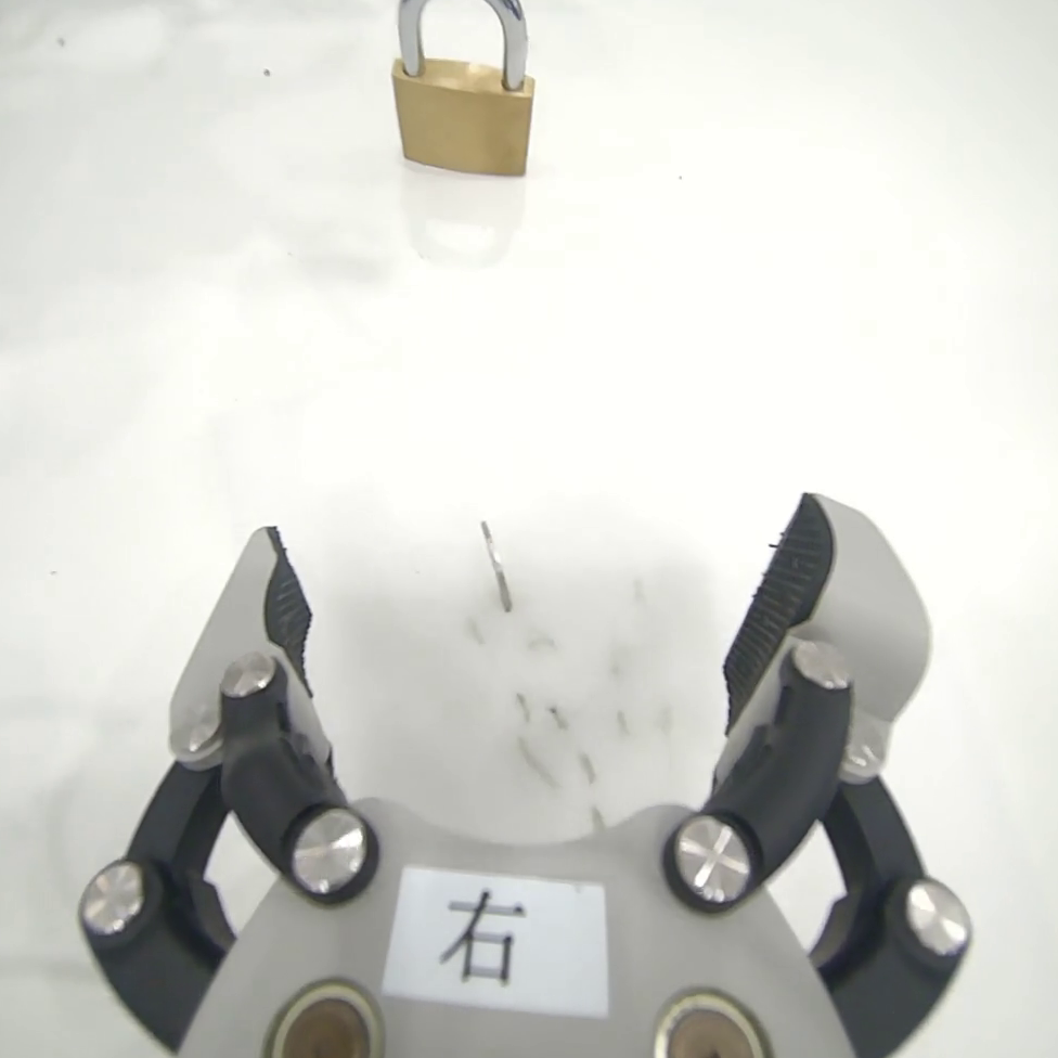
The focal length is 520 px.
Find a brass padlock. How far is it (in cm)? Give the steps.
Pixel: (464, 116)
Edges: (395, 59), (525, 71)
Size in the image = √((525 − 395)² + (71 − 59)²) = 131 px
True size ≈ 4.0 cm
Depth = focal length × true size ÷ size in the image = 520 × 4.0 ÷ 131 = 15.9 cm
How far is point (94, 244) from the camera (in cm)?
17.0
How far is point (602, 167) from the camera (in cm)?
18.7
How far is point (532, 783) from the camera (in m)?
0.138
